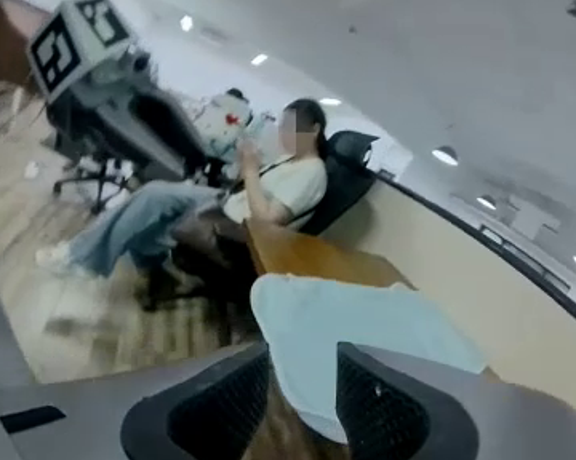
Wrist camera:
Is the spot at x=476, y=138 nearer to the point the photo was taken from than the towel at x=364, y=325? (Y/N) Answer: N
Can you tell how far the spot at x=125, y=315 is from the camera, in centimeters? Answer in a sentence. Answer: In this image, the depth of the spot at x=125, y=315 is roughly 91.1 cm.
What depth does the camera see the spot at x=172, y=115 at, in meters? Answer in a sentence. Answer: Relative to the camera, the spot at x=172, y=115 sits at a depth of 0.227 m.
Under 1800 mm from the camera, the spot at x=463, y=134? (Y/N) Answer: N
